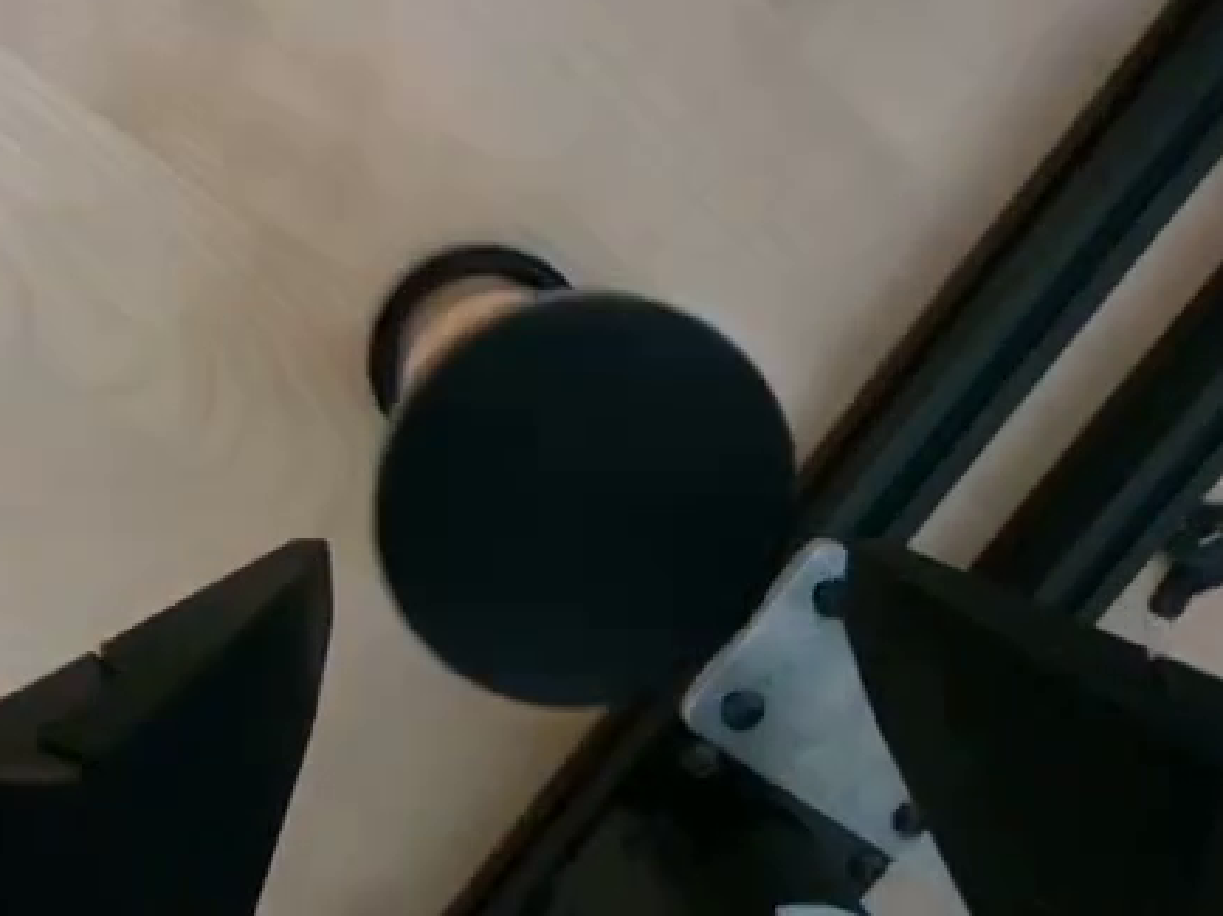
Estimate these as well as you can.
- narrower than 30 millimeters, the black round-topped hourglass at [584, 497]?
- No
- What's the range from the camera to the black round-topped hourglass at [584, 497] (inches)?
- Its depth is about 3.8 inches.
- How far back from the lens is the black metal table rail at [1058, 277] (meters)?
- It's 0.186 meters away.
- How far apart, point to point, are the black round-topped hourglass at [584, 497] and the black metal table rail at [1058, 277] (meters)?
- Close to 0.143 meters.
